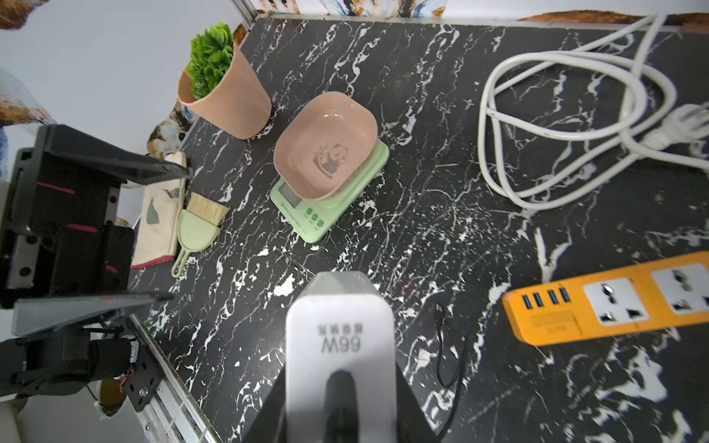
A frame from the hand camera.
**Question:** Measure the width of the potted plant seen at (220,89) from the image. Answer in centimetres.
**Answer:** ~12.9 centimetres

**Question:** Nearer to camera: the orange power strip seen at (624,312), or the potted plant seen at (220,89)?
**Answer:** the orange power strip

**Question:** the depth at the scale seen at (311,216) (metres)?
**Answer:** ~0.386 metres

